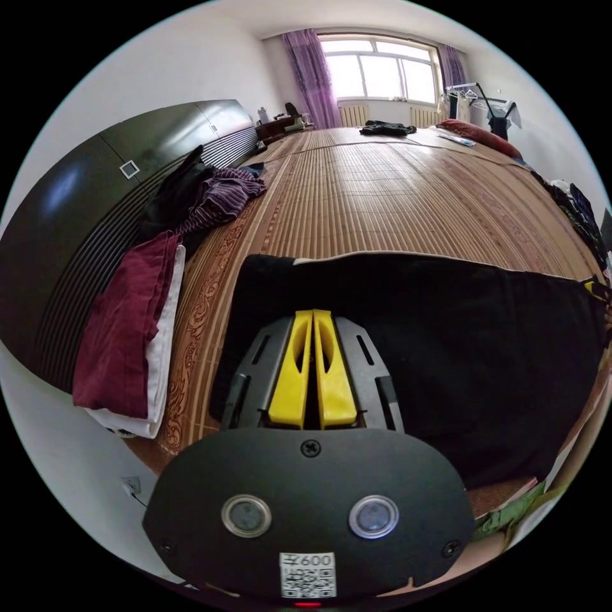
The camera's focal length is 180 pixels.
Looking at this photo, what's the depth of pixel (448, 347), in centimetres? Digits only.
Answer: 23.2
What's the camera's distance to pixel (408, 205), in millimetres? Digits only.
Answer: 476
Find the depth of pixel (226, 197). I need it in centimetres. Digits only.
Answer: 60.9
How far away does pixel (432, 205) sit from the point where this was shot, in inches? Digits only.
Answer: 18.2
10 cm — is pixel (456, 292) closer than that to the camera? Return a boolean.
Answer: False
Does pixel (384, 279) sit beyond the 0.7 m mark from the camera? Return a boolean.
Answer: False
